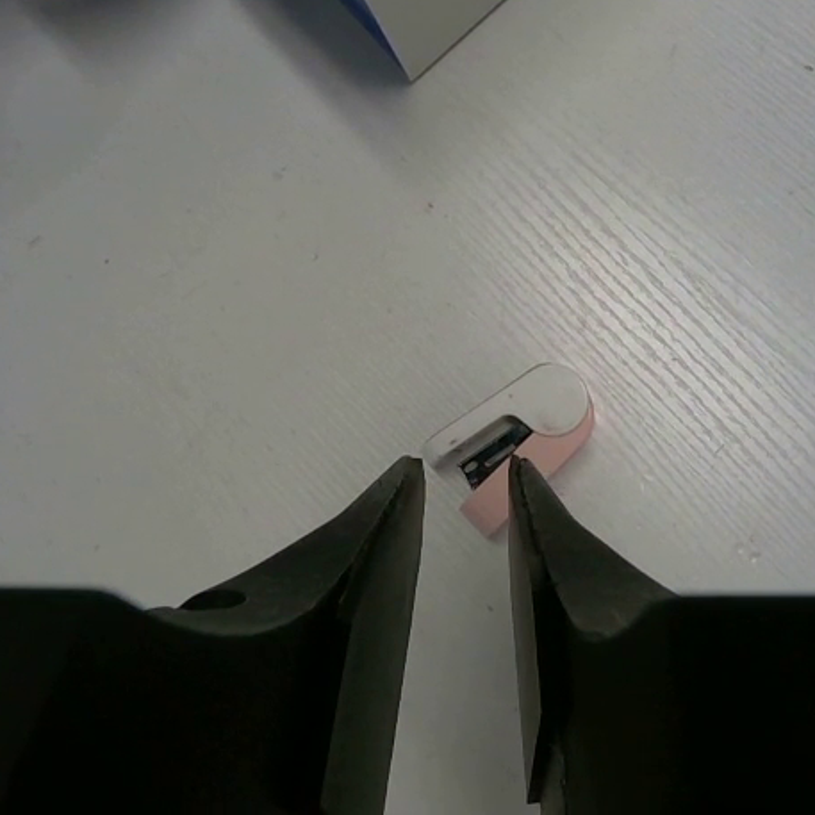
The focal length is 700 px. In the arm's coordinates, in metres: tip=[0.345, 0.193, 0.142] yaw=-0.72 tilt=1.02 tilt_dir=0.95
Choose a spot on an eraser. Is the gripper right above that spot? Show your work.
Eraser: pixel (521, 437)
Spot straight below the gripper: (530, 480)
Offset right in the image ≈ -0.001 m
Offset up in the image ≈ 0.015 m
Image right, in the arm's axes = (cos(yaw), sin(yaw)) = (cos(-0.72), sin(-0.72)) = (0.752, -0.659)
Image up, in the arm's axes = (-sin(yaw), cos(yaw)) = (0.659, 0.752)
Move = offset right × image right + offset up × image up = -0.001 × (0.752, -0.659) + 0.015 × (0.659, 0.752) = (0.009, 0.012) m
New position = tip + move = (0.345, 0.193) + (0.009, 0.012) = (0.354, 0.205) m
Distance to move = √(0.009² + 0.012²) = 0.015 m
Lined up (within 0.02 m)? 0.015 < 0.02, so yes
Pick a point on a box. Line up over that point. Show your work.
Box: pixel (443, 2)
Spot straight below the gripper: (530, 480)
Offset right in the image ≈ -0.029 m
Offset up in the image ≈ 0.177 m
Image right, in the arm's axes = (cos(yaw), sin(yaw)) = (cos(-0.72), sin(-0.72)) = (0.752, -0.659)
Image up, in the arm's axes = (-sin(yaw), cos(yaw)) = (0.659, 0.752)
Move = offset right × image right + offset up × image up = -0.029 × (0.752, -0.659) + 0.177 × (0.659, 0.752) = (0.095, 0.152) m
New position = tip + move = (0.345, 0.193) + (0.095, 0.152) = (0.440, 0.345) m
Distance to move = √(0.095² + 0.152²) = 0.179 m
Lined up before moving (within 0.02 m)? 0.179 ≥ 0.02, so no
